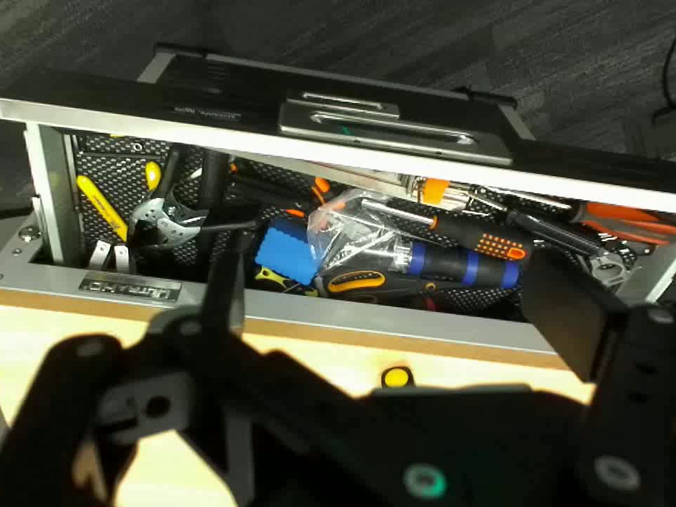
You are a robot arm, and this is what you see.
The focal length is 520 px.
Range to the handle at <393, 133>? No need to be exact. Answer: about 47 centimeters
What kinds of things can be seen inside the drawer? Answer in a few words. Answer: Hand tools, a clamp, a blue block, a clear plastic bag
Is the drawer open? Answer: Yes, the drawer is open and its contents can be seen.
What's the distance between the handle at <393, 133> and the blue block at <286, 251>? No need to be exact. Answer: about 17 centimeters
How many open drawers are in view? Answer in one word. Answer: One
